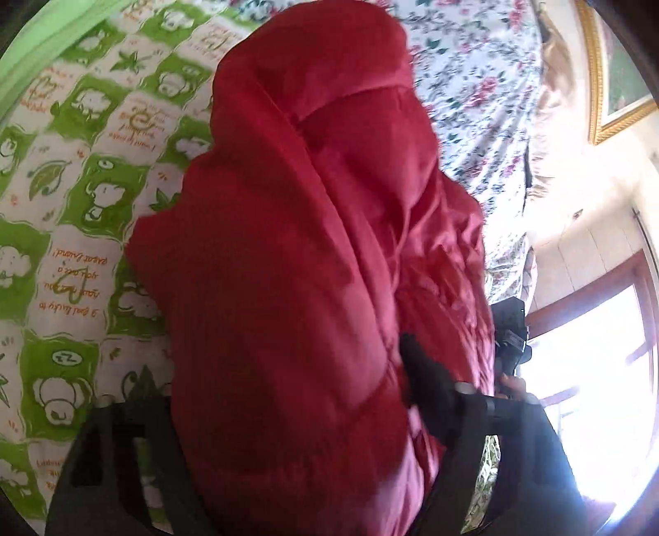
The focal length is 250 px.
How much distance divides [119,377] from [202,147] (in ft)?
0.430

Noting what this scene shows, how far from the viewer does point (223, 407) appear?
0.060 meters

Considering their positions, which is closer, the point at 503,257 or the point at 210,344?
the point at 210,344

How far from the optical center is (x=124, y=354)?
0.251ft

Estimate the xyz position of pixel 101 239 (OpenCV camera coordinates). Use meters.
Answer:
(-0.095, -0.013, 0.082)

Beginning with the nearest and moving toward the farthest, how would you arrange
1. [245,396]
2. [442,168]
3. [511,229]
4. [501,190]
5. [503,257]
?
[245,396] < [442,168] < [501,190] < [511,229] < [503,257]

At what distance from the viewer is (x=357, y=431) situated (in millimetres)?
63

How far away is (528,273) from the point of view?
40.82 inches

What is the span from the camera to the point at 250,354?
6.3 centimetres

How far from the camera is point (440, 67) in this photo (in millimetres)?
187

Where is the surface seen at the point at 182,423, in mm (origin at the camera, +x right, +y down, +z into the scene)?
(-39, 45, 57)

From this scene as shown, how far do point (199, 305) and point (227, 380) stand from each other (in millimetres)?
23

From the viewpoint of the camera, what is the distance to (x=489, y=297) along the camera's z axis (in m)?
0.884

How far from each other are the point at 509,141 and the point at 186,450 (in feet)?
1.596

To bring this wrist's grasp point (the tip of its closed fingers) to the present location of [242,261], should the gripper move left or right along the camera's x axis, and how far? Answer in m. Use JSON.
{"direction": "left", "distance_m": 0.020}

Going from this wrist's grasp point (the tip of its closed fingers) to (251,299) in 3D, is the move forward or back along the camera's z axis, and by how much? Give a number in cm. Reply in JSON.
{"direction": "back", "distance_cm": 6.4}

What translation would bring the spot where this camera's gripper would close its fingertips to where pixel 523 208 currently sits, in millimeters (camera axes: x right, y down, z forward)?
(653, -228, 463)

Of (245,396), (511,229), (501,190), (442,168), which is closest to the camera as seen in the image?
(245,396)

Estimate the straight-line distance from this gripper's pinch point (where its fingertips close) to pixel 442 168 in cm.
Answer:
35.2

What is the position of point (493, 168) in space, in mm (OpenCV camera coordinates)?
(306, -177, 339)

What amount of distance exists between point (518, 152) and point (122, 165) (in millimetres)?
522

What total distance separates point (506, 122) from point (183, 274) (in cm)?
42.3

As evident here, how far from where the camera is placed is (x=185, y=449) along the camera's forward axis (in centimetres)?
5.2

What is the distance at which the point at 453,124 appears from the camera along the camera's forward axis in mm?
264

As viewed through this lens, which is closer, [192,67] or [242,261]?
[242,261]

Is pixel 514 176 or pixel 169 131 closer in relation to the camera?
pixel 169 131

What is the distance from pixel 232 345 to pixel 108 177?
0.104 m
